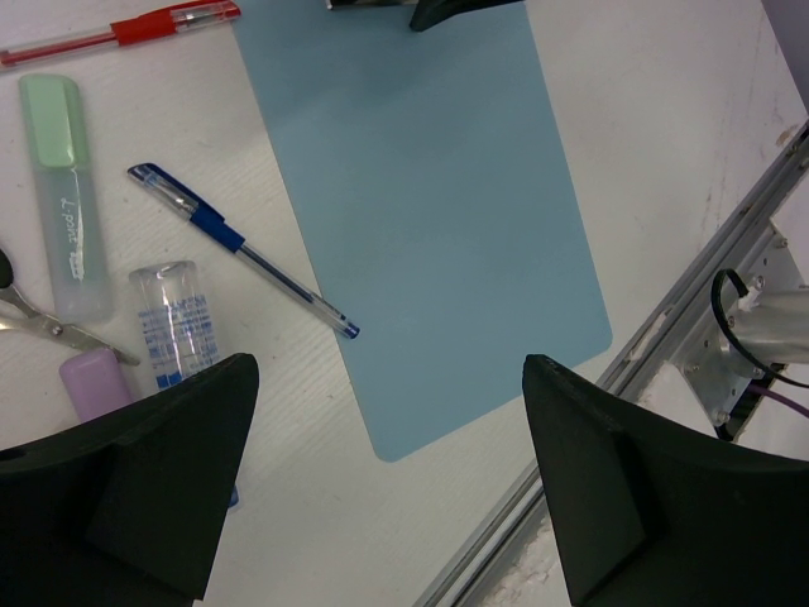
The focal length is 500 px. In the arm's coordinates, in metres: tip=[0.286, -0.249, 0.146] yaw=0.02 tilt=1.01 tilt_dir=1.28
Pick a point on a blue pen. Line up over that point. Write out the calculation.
Blue pen: pixel (239, 248)
Spot straight below the gripper: (284, 350)
Error right in the image ≈ -0.026 m
Error up in the image ≈ 0.057 m
Image right, in the arm's axes = (cos(yaw), sin(yaw)) = (cos(0.02), sin(0.02)) = (1.000, 0.020)
Image up, in the arm's axes = (-sin(yaw), cos(yaw)) = (-0.020, 1.000)
Move = error right · image right + error up · image up = -0.026 · (1.000, 0.020) + 0.057 · (-0.020, 1.000) = (-0.027, 0.056) m
New position = tip + move = (0.286, -0.249) + (-0.027, 0.056) = (0.259, -0.193) m
Length of the move = √((-0.027)² + 0.056²) = 0.062 m
Lined up already (within 0.02 m)? 0.062 ≥ 0.02, so no
